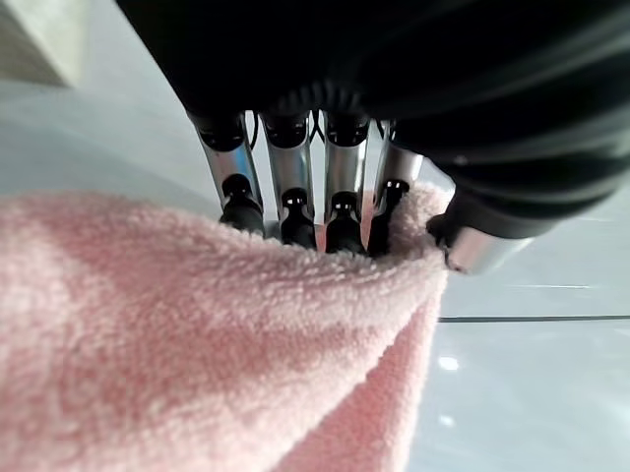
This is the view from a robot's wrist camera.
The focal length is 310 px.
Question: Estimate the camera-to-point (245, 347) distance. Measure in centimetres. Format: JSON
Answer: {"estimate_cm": 9.3}

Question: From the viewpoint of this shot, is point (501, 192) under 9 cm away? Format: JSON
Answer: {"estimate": true}

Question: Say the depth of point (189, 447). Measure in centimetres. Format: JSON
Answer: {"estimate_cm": 7.8}

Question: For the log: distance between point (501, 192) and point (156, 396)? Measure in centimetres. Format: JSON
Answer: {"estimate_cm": 9.7}

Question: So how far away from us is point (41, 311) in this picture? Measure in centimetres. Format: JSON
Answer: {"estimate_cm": 7.9}

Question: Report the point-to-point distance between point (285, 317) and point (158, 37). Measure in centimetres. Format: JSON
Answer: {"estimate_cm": 7.9}

